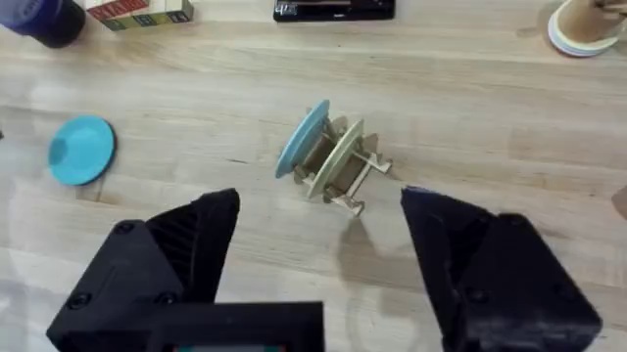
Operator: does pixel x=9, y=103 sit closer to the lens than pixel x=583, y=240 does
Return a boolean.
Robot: false
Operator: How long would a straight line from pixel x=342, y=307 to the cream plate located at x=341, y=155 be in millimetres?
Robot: I get 201 millimetres.
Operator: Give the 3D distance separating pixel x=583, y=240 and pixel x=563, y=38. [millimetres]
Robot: It's about 255 millimetres.
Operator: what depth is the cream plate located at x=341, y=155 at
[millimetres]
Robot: Looks like 382 millimetres.
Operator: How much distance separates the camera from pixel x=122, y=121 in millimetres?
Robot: Estimated at 574 millimetres.
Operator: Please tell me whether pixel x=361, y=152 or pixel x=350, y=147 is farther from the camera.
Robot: That would be pixel x=361, y=152.
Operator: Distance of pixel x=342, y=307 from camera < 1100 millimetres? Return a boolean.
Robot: true
